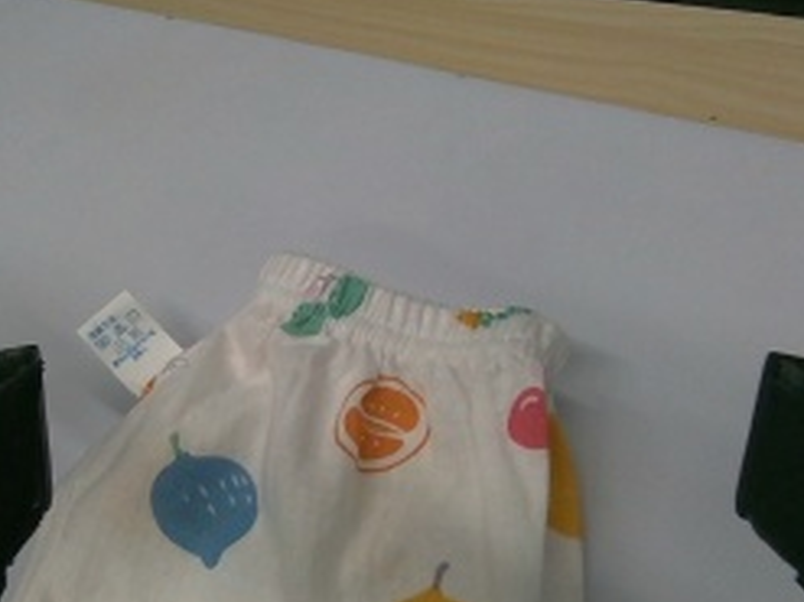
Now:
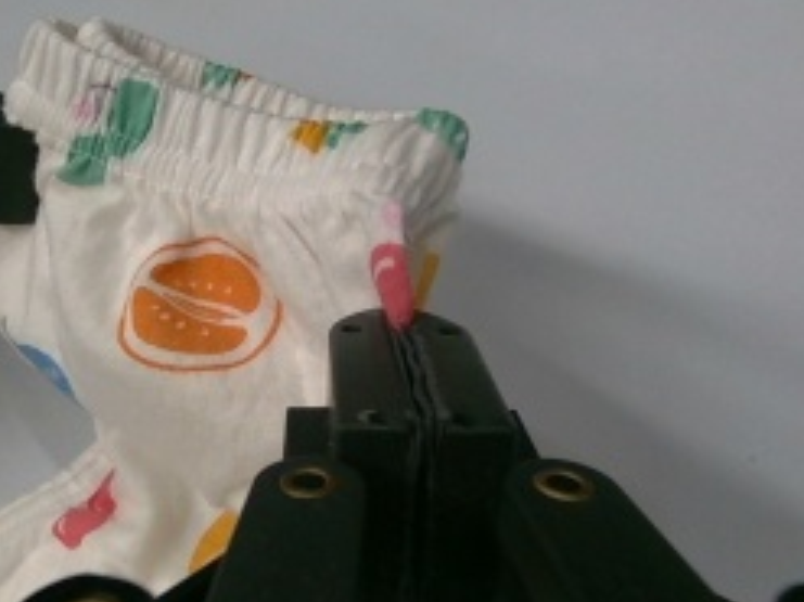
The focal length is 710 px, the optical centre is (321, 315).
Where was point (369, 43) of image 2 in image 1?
[295, 192]
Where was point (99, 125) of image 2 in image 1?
moved
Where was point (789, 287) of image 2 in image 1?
[712, 517]
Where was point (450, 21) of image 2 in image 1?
[376, 174]
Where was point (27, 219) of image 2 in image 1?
moved
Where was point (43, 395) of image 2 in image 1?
out of view
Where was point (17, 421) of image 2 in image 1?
out of view
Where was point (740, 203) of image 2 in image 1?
[662, 413]
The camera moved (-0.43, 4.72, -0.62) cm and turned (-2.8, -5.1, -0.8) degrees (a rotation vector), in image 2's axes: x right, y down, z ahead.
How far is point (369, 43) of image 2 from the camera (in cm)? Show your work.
In image 1: (295, 192)
Lens distortion: small
With the camera's turn undone = (295, 192) rotated by (2.8, 5.1, 0.8) degrees = (360, 156)
Shift in y = 156 − 43 = 113 px
Pixels from centre = 156 − 315 = -159 px
Depth = (focal length × move down − pixels from centre × move ahead) ÷ shift = (710 × 4.72 − (-159) × (-0.62)) ÷ 113 = (3351.2 − 98.58) ÷ 113 = 3252.62 ÷ 113 = 28.8 cm
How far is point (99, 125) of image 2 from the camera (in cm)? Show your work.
In image 1: it moved, so can't triangulate
Depth ≈ 13.7 cm
